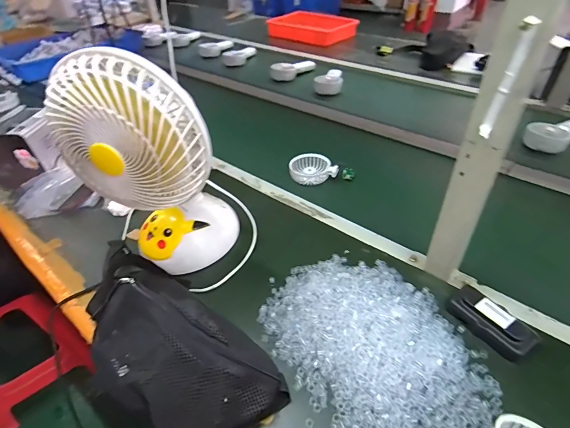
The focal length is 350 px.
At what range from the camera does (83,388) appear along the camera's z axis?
1110 millimetres

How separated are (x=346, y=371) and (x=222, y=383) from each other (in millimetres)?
151

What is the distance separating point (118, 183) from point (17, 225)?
0.447m

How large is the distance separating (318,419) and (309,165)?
1.763ft

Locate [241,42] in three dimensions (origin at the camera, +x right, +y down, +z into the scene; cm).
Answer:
(-20.4, -78.6, 165.4)

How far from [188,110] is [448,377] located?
44.0 centimetres

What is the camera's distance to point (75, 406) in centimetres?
108.8

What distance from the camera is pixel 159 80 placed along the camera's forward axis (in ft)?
1.307

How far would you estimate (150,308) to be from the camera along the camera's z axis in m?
0.446

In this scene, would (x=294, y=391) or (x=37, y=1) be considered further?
(x=37, y=1)

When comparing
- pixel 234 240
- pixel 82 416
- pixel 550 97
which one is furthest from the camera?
pixel 82 416

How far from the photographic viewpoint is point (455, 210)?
18.63 inches

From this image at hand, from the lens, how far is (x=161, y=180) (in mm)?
438

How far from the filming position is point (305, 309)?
49.9cm

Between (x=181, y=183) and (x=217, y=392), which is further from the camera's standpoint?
(x=181, y=183)

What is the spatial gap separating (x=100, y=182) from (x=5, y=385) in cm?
96.8

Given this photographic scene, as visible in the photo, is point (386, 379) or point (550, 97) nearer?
point (386, 379)

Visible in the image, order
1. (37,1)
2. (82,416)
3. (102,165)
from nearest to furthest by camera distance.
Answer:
(102,165), (82,416), (37,1)

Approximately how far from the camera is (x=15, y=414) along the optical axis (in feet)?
3.398

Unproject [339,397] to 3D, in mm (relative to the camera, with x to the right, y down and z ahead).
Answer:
(64, 217, 414)

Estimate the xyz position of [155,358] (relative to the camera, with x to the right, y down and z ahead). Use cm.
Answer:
(-15.4, 17.2, 41.2)

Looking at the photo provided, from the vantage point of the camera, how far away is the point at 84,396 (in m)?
1.105

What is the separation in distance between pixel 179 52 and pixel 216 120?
0.673m
